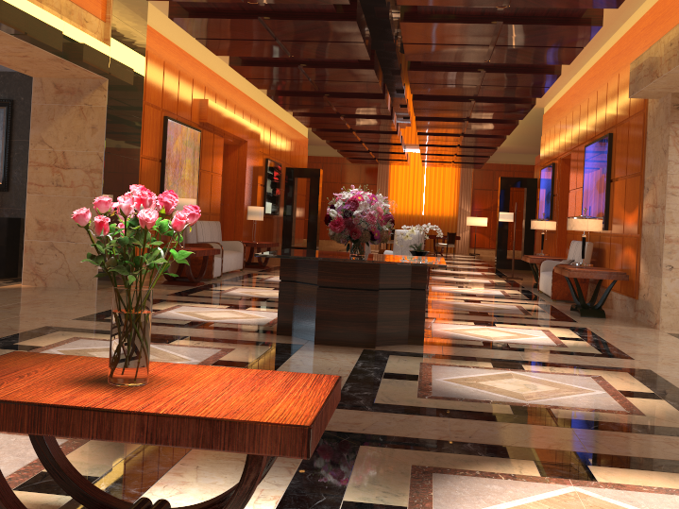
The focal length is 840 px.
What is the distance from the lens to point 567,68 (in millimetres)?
15843

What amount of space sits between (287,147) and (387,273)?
17608 millimetres

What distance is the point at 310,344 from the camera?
23.4 feet

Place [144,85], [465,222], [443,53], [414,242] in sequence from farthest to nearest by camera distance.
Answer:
[465,222] → [414,242] → [144,85] → [443,53]

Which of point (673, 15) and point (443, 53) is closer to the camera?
point (673, 15)

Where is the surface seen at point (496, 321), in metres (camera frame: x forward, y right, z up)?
(9.70, 1.80, -0.77)

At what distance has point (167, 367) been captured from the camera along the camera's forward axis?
2.80m

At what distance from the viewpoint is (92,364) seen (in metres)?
2.79

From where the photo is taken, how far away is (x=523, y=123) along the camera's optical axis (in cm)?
2424

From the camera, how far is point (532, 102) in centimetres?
1465

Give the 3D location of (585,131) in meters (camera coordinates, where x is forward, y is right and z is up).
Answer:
(14.76, 4.34, 2.16)

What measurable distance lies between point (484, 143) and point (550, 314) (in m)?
11.5

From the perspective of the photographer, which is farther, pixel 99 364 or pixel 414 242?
pixel 414 242

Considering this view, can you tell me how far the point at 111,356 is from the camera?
2463 mm

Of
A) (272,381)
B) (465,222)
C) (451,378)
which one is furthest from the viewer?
(465,222)

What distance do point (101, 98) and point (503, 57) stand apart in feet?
17.2

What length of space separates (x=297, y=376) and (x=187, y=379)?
1.22 ft

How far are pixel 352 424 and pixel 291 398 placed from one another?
6.66ft

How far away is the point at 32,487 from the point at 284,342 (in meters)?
4.08

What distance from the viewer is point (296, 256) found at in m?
6.97

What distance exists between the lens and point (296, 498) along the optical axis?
10.5 ft

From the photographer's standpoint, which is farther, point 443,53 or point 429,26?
point 443,53

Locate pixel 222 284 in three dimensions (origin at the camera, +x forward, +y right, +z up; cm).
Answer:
(1272, -178, -46)
